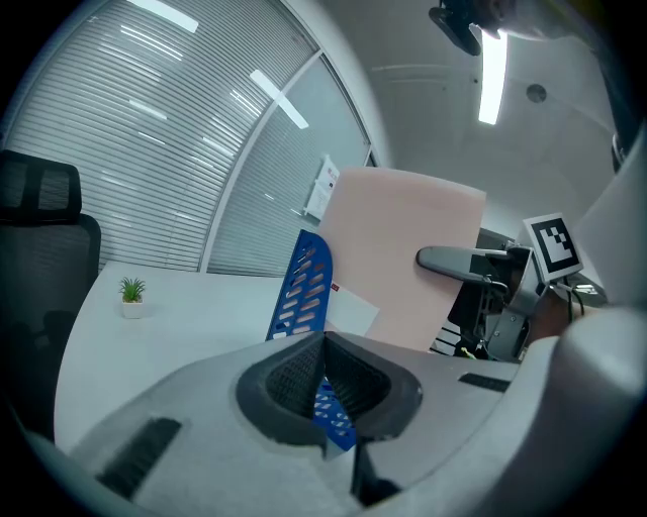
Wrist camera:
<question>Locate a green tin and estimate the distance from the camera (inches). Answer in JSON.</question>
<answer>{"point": null, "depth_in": null}</answer>
<question>quick q: point 362,235 under 4.3 inches from the cam? Answer in JSON.</question>
<answer>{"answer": false}</answer>
<question>Give the pixel coordinates of any folder. Answer in JSON.</question>
<answer>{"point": [409, 259]}</answer>
